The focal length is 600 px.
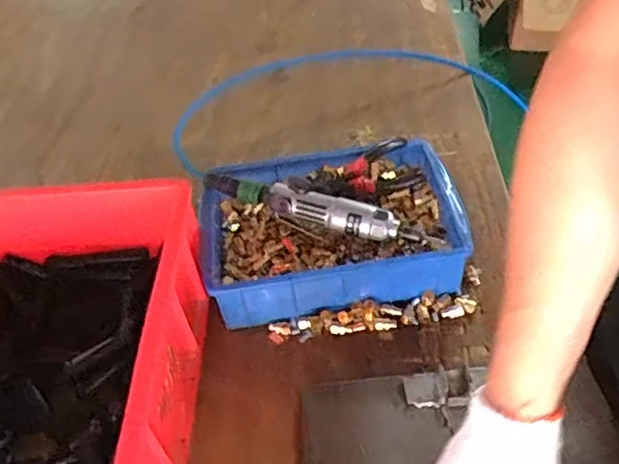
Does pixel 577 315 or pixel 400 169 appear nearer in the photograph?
pixel 577 315

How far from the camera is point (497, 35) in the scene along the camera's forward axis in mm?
2205

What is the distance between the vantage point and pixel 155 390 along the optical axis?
53.9 cm

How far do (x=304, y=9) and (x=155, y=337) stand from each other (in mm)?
858

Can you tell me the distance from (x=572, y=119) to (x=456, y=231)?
0.296 meters

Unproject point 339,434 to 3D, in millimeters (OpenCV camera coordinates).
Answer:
(29, 195, 574)

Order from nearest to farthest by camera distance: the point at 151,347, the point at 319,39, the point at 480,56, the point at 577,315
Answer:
the point at 577,315
the point at 151,347
the point at 319,39
the point at 480,56

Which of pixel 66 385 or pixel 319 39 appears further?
pixel 319 39

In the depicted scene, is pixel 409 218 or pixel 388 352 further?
pixel 409 218

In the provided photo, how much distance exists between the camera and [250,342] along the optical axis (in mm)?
671

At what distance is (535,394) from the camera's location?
0.373m

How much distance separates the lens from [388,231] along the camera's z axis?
0.657m

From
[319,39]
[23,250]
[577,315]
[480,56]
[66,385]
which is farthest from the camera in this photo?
[480,56]

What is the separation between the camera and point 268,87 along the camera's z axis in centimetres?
93.2

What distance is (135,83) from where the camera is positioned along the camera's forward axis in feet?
3.927

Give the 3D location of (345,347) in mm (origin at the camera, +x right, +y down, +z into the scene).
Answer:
(40, 127, 655)

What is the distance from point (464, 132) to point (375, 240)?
1.059 feet

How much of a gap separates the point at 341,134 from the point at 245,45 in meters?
0.438

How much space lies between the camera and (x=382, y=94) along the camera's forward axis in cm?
99.7

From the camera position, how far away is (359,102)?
0.999 m

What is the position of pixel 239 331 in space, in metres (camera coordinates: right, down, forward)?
(-0.079, 0.112, 0.678)

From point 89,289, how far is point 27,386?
0.121m

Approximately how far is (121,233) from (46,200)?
3.35 inches
